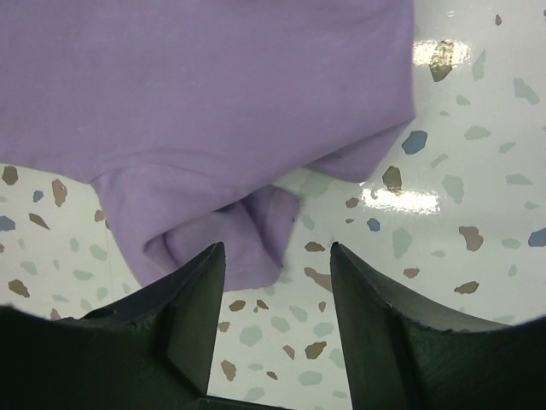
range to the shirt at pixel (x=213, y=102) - 20.7 centimetres
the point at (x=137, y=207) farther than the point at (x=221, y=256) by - 8.1 centimetres
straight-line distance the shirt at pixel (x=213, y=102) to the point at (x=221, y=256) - 11.2 centimetres
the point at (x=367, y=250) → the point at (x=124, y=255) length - 17.4 centimetres
